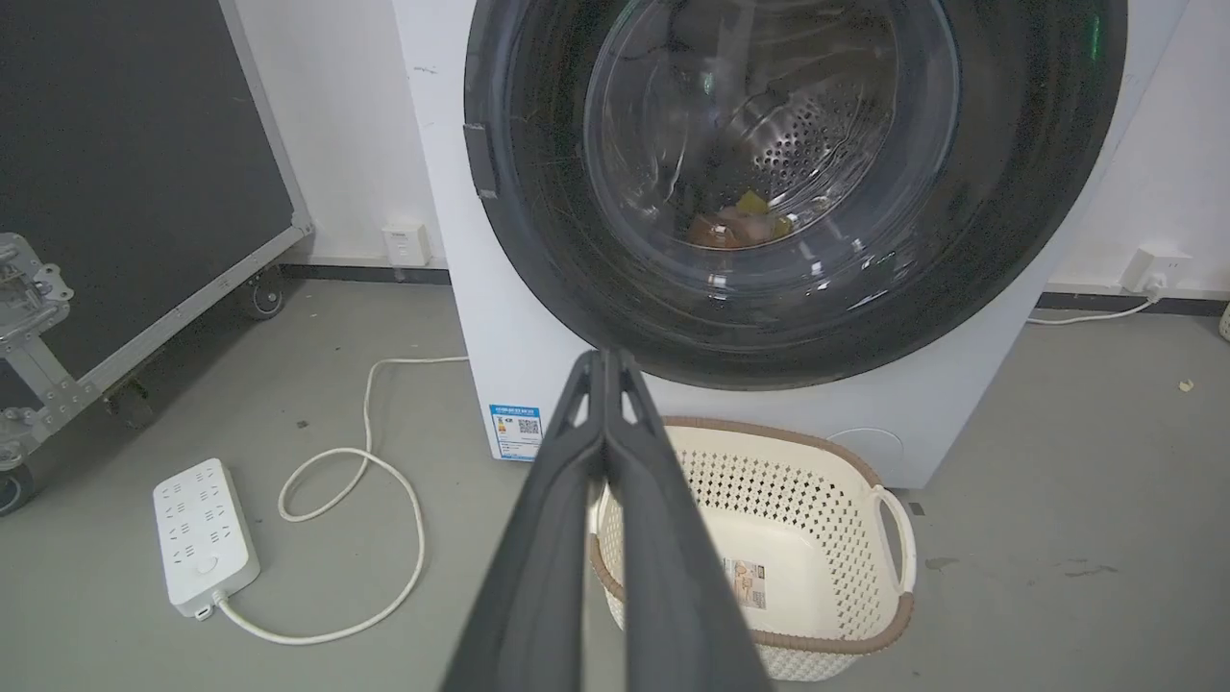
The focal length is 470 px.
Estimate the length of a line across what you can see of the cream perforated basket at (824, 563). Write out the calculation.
Actual size ≈ 24.9 cm
Endpoints: (767, 427), (862, 654)
Size in pixels = sqrt((862 - 767)^2 + (654 - 427)^2) = 246 px
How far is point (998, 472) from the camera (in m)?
0.687
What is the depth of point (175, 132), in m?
0.769
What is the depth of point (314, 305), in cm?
113.2
